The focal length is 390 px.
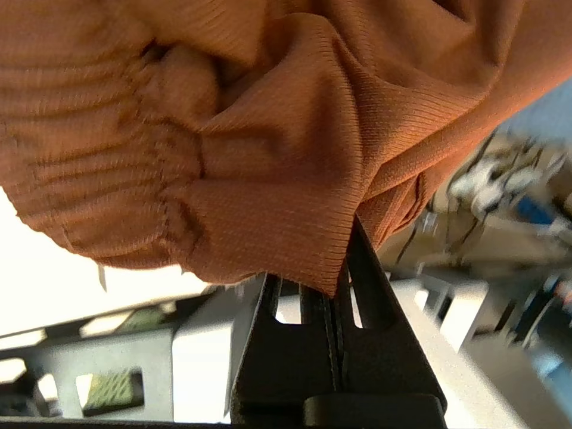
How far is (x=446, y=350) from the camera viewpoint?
35.8 centimetres

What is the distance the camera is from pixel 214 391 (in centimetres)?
41.3

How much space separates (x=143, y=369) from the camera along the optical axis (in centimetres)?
37.2

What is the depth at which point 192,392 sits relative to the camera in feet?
1.334

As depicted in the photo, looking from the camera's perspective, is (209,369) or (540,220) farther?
(540,220)

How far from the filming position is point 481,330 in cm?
50.1

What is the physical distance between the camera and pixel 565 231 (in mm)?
1224

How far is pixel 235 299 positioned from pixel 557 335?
0.393 m

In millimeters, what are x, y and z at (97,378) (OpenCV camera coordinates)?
(-178, 155, 363)

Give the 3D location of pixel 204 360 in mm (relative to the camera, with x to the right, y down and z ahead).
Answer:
(-80, 144, 381)

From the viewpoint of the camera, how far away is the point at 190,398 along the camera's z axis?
412 millimetres

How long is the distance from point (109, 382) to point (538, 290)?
0.507m

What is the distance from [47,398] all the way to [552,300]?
1.879 ft

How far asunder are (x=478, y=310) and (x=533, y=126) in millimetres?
224

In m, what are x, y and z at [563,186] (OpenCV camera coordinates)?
(0.933, -0.093, 1.304)

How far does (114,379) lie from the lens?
14.57 inches

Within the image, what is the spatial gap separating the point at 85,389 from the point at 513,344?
528 mm

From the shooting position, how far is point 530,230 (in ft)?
4.122

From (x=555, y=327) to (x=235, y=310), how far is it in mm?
394
